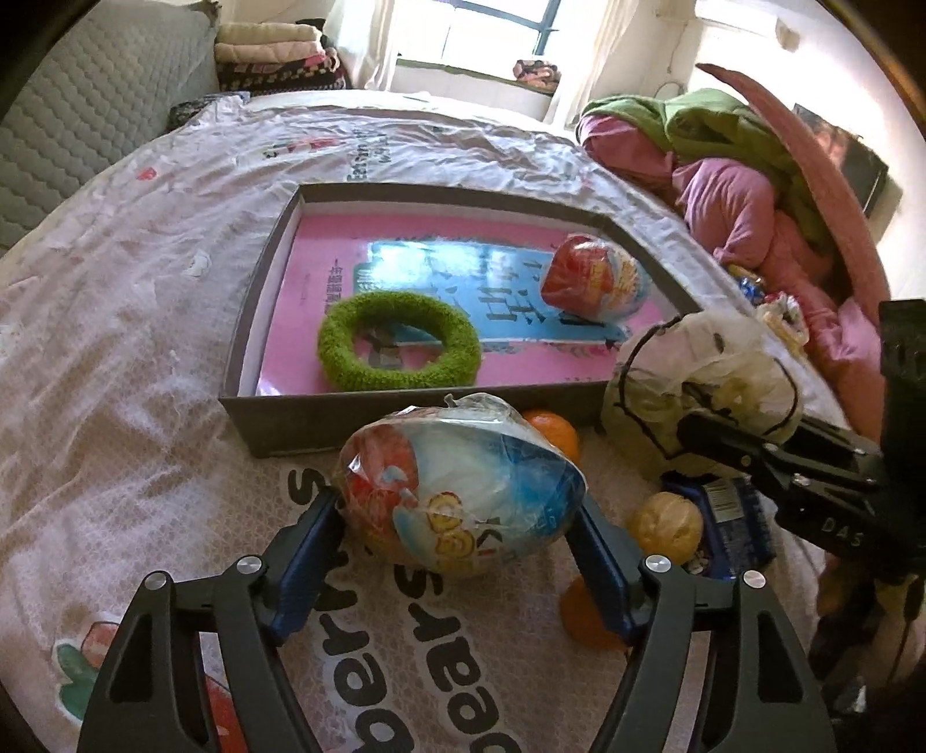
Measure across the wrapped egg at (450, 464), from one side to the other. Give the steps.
Actual size ≈ 4.4 cm
Edges: (426, 408), (493, 565)
Size in the image = √((493 - 426)² + (565 - 408)²) = 171 px
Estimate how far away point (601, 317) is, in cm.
21.5
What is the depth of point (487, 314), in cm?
20.8
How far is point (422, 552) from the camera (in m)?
0.081
